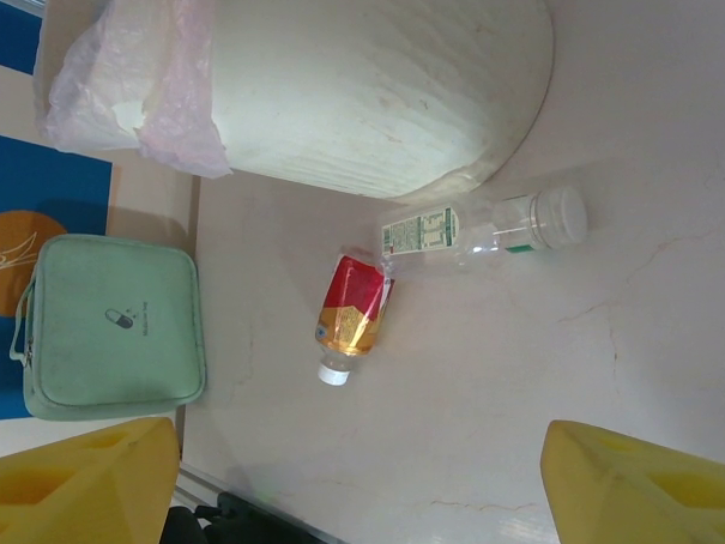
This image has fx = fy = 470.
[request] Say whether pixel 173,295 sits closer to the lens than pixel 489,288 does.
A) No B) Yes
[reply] A) No
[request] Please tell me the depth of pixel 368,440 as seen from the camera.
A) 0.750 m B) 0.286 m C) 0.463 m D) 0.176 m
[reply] C) 0.463 m
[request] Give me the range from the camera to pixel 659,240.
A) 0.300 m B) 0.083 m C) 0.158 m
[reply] A) 0.300 m
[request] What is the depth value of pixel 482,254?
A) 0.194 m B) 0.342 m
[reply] B) 0.342 m
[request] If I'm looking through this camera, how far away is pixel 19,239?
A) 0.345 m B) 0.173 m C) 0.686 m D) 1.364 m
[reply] C) 0.686 m
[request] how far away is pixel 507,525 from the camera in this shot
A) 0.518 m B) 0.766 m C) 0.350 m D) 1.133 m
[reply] C) 0.350 m
